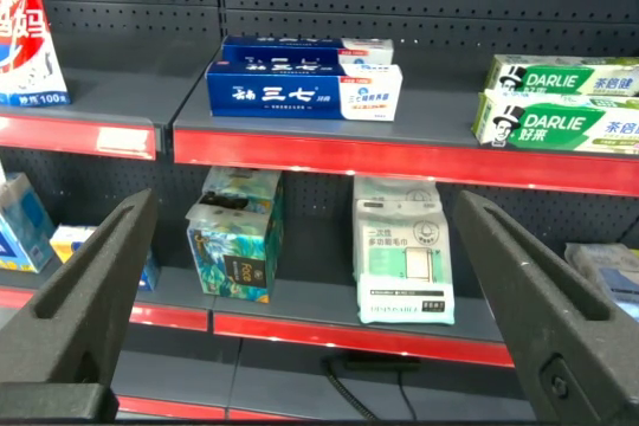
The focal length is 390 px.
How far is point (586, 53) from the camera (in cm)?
62.0
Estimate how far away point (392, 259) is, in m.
0.727
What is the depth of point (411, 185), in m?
0.808
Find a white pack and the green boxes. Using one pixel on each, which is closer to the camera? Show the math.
White pack: at (404, 247), depth: about 73.3 cm
Green boxes: at (569, 101), depth: about 41.7 cm
Depths: 41.7 < 73.3
Answer: green boxes
